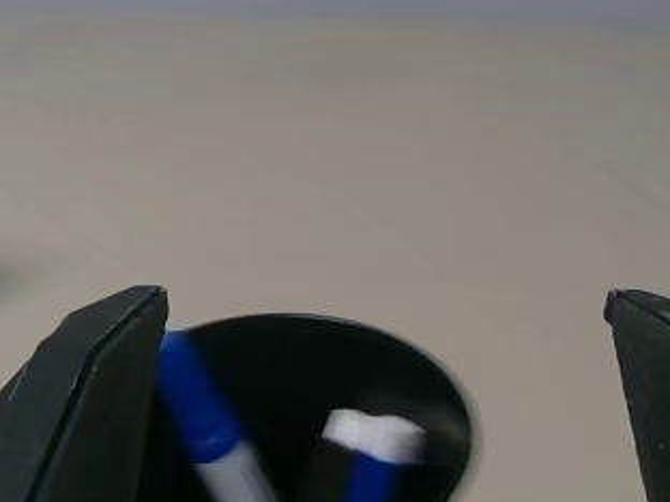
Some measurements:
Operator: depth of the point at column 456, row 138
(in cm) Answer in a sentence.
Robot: The camera is separated from the point at column 456, row 138 by 68.7 cm.
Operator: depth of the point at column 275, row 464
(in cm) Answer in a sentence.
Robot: The camera is separated from the point at column 275, row 464 by 22.8 cm.
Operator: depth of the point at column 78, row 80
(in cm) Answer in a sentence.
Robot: The camera is separated from the point at column 78, row 80 by 82.3 cm.
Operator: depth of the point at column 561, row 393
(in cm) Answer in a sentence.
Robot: The camera is separated from the point at column 561, row 393 by 38.7 cm.
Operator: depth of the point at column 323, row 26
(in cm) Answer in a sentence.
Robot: The camera is separated from the point at column 323, row 26 by 104.7 cm.
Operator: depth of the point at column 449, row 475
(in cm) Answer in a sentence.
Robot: The camera is separated from the point at column 449, row 475 by 17.5 cm.
